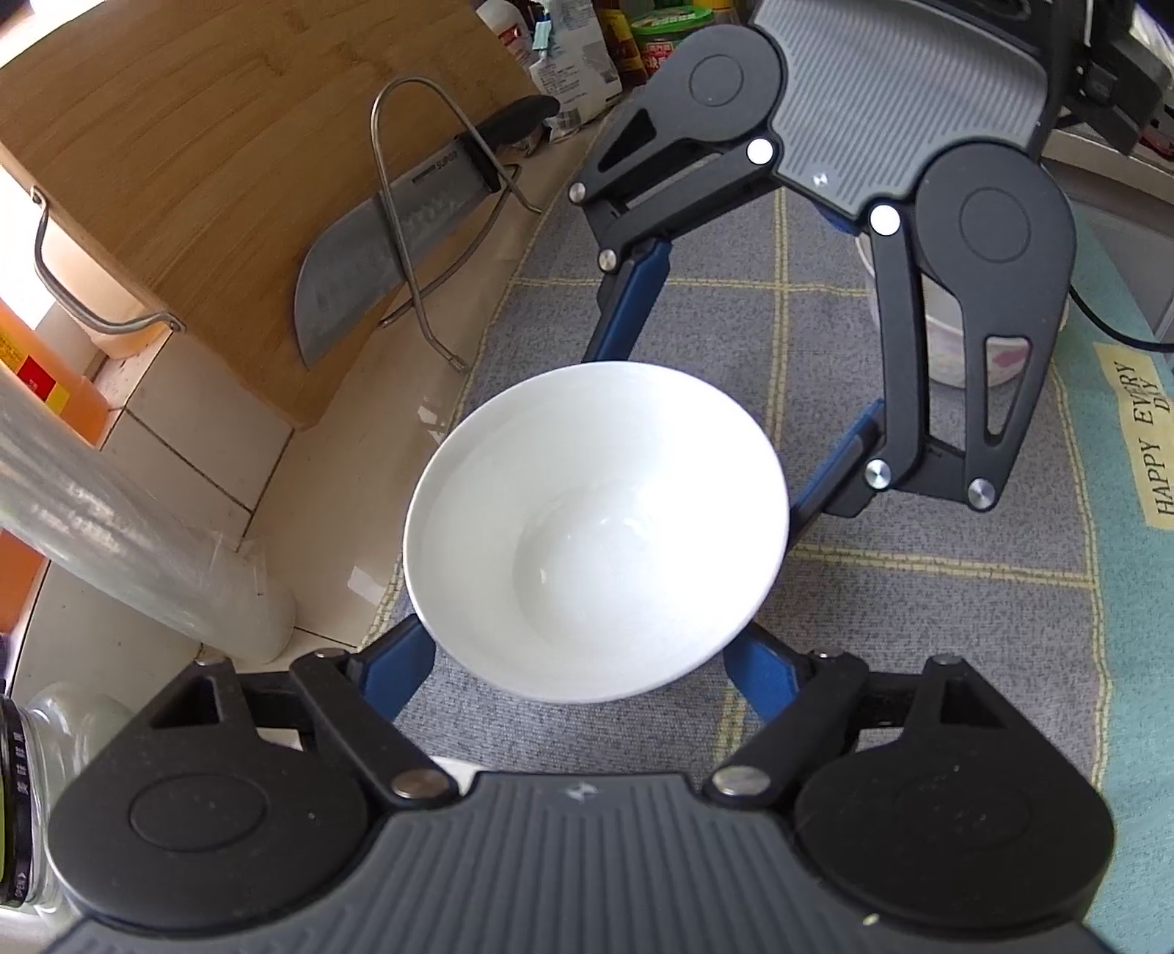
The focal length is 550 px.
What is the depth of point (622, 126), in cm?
14.5
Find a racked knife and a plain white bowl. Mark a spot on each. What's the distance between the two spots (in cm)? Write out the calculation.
Racked knife: pixel (348, 273), depth ≈ 22.5 cm
Plain white bowl: pixel (596, 528), depth ≈ 17.7 cm
Offset in the image plane ≈ 16.1 cm
Depth offset = 22.5 − 17.7 = 4.8 cm
Straight-line distance = √(offset in the image plane² + depth offset²) = √(16.1² + 4.8²) = 16.8 cm
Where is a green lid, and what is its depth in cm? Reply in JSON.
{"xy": [658, 28], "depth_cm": 39.7}
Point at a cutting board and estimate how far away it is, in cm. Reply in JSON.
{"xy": [193, 144], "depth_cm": 15.6}
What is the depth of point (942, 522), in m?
0.182
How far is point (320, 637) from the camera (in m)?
0.228
